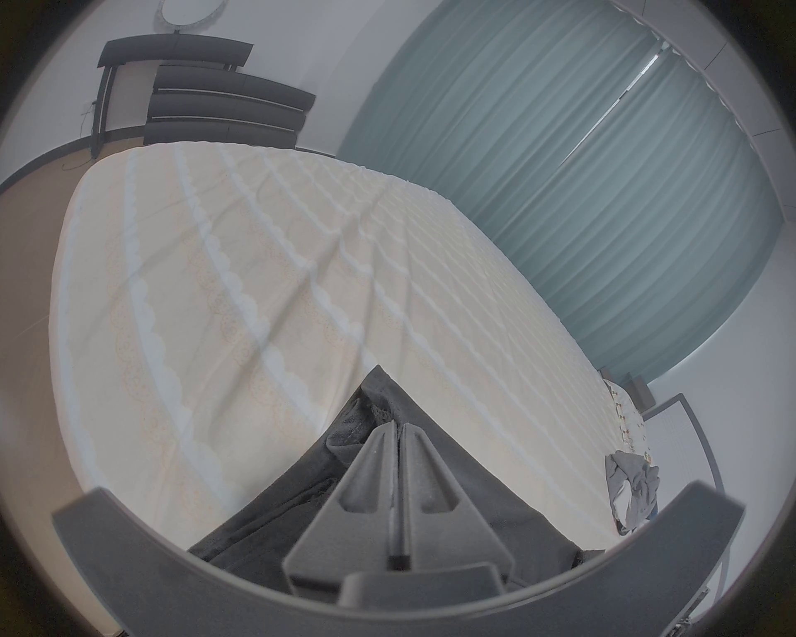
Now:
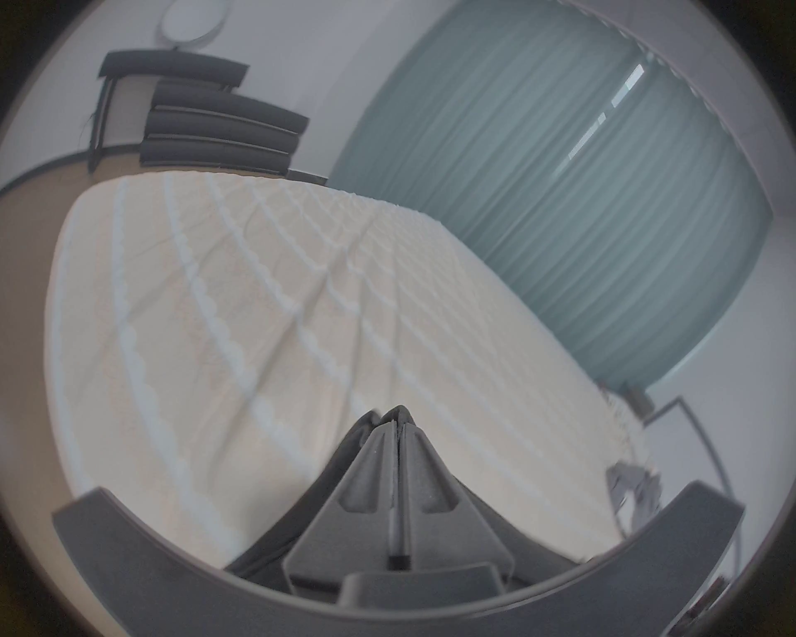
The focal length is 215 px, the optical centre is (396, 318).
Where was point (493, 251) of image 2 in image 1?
[502, 233]
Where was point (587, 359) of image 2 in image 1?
[591, 347]
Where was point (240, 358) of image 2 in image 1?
[252, 309]
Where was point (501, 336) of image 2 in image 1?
[509, 313]
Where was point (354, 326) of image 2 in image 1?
[366, 287]
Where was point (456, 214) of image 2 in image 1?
[466, 194]
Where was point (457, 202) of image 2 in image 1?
[467, 182]
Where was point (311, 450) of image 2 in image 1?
[322, 402]
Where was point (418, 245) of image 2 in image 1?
[427, 220]
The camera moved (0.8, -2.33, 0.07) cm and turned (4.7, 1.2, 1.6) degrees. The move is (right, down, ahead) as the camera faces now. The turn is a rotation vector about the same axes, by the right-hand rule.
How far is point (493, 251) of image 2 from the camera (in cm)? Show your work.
In image 1: (502, 233)
Lens distortion: too large to triangulate
Estimated depth ≈ 137.9 cm
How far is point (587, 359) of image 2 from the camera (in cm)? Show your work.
In image 1: (591, 347)
Lens distortion: too large to triangulate
Estimated depth ≈ 121.2 cm
